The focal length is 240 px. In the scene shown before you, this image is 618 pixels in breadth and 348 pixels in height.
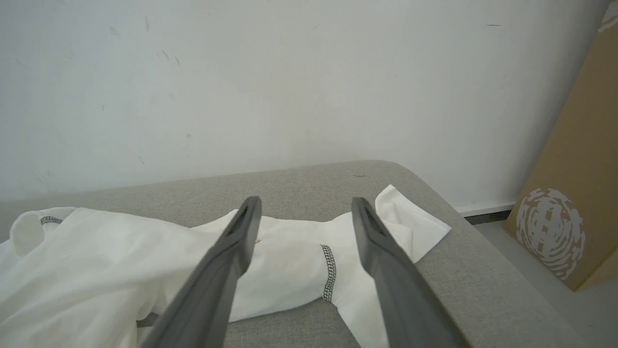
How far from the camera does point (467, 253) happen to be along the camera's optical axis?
269 mm

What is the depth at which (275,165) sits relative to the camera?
582 millimetres

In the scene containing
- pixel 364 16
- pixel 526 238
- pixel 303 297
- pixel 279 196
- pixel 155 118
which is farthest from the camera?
pixel 526 238

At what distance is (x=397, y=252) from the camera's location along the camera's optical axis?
0.077 meters

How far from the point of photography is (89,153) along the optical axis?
20.26 inches

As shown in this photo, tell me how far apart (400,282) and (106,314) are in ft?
0.684

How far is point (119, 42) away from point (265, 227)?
43.6 cm

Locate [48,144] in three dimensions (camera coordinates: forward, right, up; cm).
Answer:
(49.3, -56.6, 6.6)

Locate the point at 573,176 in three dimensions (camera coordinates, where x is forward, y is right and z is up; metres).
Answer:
(0.531, 0.630, -0.004)

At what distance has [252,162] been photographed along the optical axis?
0.571 meters

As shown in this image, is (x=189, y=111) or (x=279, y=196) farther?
(x=189, y=111)

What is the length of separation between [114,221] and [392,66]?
52.5cm

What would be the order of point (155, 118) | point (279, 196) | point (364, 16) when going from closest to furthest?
point (279, 196) < point (364, 16) < point (155, 118)

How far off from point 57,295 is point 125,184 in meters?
0.484

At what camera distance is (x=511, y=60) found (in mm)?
511

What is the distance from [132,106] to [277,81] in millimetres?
301

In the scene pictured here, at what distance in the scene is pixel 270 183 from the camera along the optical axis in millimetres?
401

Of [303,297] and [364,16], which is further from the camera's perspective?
[364,16]

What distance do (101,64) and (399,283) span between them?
59.6 centimetres

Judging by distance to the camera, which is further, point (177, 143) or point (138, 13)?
point (177, 143)

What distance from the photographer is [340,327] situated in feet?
0.639

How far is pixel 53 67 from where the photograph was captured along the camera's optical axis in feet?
1.378

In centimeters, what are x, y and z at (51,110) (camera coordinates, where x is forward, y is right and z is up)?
(45.9, -52.1, 12.9)
